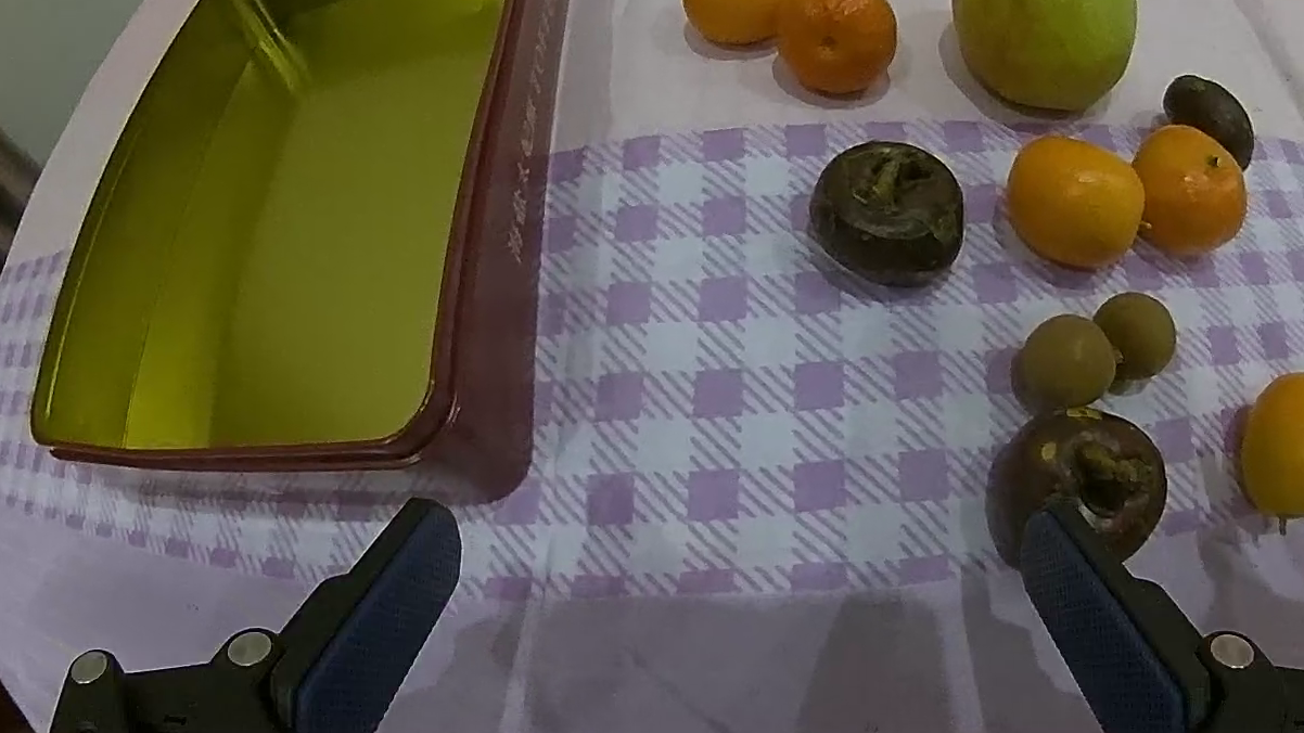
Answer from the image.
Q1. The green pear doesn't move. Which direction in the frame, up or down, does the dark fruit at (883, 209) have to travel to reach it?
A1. up

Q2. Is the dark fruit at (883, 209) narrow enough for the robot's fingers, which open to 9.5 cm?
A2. yes

